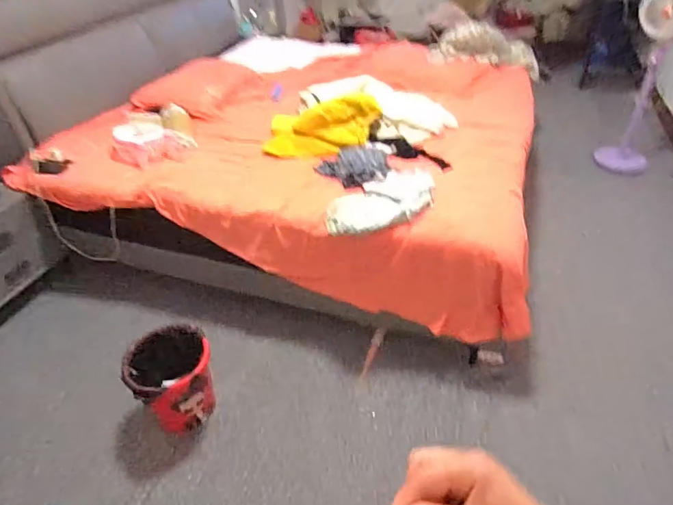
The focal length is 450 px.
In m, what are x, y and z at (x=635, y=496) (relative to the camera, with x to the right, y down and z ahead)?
(0.931, 0.760, 1.410)

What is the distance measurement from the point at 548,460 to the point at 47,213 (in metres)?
2.08

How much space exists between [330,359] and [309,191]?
2.107 ft

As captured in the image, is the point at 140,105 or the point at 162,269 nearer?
the point at 162,269

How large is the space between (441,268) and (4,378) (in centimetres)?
167.0

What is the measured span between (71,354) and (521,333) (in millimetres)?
1676

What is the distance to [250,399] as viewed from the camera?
1589 mm

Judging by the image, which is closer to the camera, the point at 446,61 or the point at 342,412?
the point at 342,412

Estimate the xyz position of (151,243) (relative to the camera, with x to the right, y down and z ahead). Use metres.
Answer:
(-0.809, -0.037, 1.977)

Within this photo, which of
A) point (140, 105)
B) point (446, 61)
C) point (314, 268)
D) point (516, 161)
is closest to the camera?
point (314, 268)

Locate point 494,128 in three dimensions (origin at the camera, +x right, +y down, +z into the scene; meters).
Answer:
(0.713, -0.556, 2.036)

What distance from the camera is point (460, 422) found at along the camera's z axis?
152.1cm

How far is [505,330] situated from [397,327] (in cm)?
45.4

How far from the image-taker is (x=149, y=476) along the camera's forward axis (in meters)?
1.40

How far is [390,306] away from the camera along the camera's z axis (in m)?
1.61

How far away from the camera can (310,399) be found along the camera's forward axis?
5.215ft

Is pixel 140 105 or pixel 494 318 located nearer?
pixel 494 318

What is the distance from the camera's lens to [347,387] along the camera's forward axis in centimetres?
161.7

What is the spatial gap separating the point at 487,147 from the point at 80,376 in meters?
1.87

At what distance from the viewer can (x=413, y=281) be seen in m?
1.56

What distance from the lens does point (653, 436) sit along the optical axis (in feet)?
5.14

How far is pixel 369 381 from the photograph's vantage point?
1630mm

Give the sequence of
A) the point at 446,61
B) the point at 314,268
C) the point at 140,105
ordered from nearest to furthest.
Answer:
1. the point at 314,268
2. the point at 140,105
3. the point at 446,61
